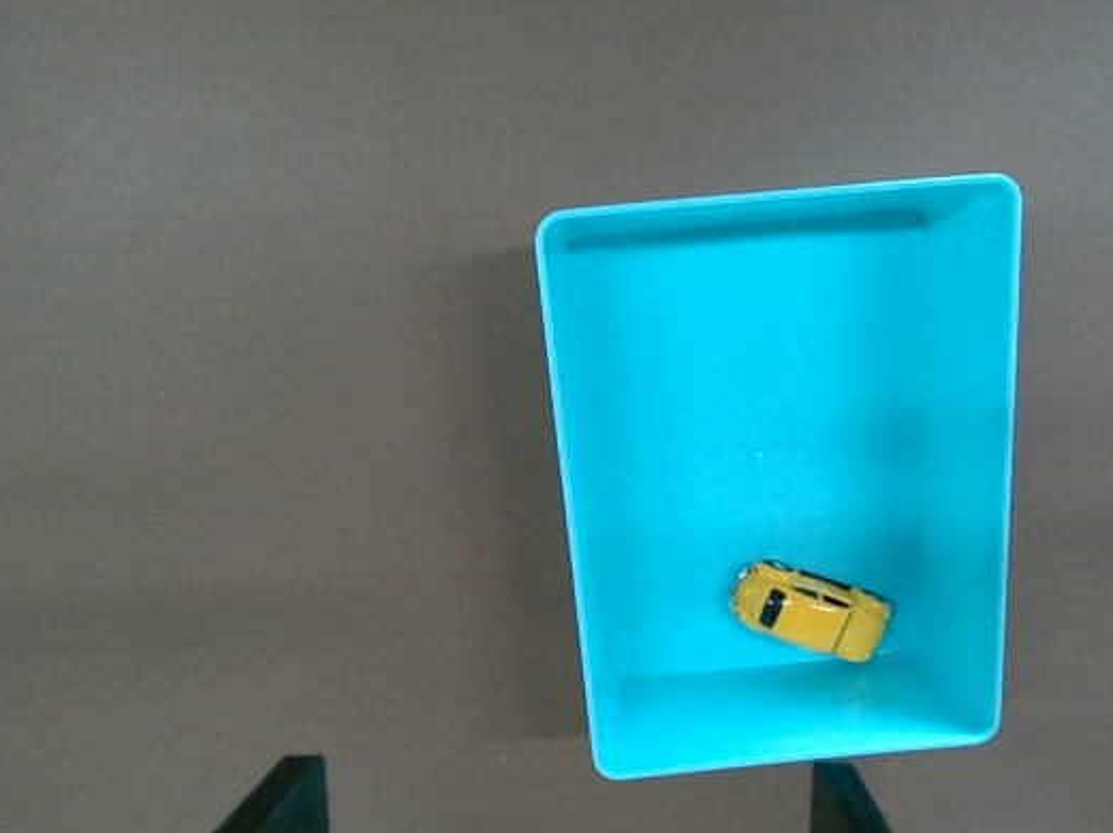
In image terms, the vertical direction the yellow beetle car at (819, 614) must move to reach the turquoise bin at (785, 364) is up.
To be in the horizontal centre of the wrist-camera image, the yellow beetle car at (819, 614) would need to be nudged to the left.
